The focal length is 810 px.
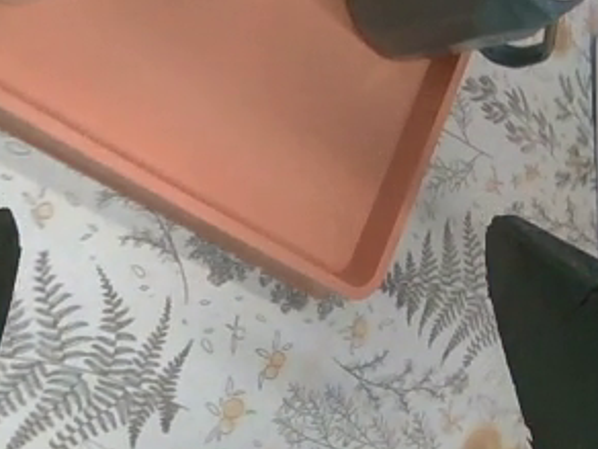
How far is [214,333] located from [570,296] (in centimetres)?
33.7

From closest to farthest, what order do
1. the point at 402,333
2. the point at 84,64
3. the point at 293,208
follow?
1. the point at 84,64
2. the point at 293,208
3. the point at 402,333

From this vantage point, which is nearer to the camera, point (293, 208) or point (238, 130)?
point (238, 130)

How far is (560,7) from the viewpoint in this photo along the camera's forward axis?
366mm

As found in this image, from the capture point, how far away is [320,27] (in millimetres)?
432

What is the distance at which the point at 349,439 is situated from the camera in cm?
50.6

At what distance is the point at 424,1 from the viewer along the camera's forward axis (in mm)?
393

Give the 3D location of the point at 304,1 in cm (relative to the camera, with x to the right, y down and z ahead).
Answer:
(0.3, -12.0, 42.3)

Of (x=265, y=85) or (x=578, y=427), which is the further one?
(x=265, y=85)

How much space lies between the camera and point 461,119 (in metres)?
0.527

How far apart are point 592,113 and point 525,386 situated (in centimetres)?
52.0

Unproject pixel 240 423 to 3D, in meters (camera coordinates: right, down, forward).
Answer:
(-0.033, 0.108, 0.456)

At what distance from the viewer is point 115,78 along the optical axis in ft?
1.205

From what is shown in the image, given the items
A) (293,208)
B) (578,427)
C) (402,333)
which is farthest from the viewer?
(402,333)

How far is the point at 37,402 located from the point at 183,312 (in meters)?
0.084

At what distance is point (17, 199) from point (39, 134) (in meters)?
0.044

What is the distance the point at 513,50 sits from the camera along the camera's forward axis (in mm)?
457

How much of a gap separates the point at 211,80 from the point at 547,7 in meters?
0.163

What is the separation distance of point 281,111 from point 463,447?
281 millimetres

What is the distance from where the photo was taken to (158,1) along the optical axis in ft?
1.226

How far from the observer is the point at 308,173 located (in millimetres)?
440

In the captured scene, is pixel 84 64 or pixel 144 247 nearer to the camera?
pixel 84 64

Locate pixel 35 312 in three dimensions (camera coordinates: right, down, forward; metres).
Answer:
(-0.124, 0.041, 0.377)
